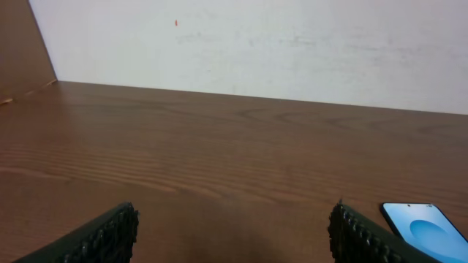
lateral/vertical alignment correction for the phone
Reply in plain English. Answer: In the wrist camera view, aligning the jaws with the phone takes a move of 22.4 cm right and 15.5 cm down.
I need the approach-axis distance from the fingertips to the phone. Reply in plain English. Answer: Along the tool axis, the phone sits beyond the tool tip by 14.0 cm.
